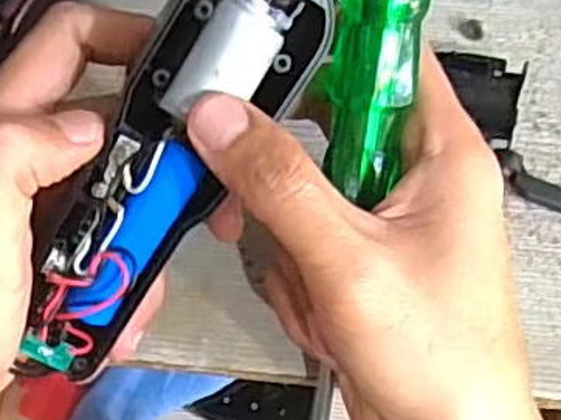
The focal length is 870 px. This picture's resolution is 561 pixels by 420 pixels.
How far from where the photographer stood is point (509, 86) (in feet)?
1.142

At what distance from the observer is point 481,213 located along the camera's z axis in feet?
0.846

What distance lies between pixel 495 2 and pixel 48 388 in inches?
15.11

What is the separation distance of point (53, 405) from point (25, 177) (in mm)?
381

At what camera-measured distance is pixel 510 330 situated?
0.846 ft

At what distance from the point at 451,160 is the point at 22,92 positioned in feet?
0.426

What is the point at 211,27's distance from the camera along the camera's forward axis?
25.6 cm

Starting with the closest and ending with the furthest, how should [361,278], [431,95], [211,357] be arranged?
1. [361,278]
2. [431,95]
3. [211,357]

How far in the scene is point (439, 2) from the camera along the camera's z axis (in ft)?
1.228

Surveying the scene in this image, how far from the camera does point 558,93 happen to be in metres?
0.358

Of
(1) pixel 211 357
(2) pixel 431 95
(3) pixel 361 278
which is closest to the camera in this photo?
(3) pixel 361 278

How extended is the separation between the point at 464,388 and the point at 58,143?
13.4 centimetres

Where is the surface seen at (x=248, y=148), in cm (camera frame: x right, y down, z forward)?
(-0.9, -1.7, 24.7)

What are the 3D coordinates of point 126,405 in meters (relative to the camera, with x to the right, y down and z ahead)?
(-0.101, 0.128, 0.557)

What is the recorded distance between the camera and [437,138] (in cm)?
26.4

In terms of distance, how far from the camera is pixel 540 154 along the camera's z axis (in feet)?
1.137

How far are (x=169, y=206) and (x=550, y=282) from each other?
149 millimetres

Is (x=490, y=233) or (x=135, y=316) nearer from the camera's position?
(x=490, y=233)

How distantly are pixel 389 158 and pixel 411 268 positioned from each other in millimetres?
39

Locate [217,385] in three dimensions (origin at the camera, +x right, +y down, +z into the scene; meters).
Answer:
(-0.041, 0.114, 0.555)

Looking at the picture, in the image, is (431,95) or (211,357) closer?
(431,95)

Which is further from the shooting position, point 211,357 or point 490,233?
point 211,357

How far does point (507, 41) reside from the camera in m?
0.368
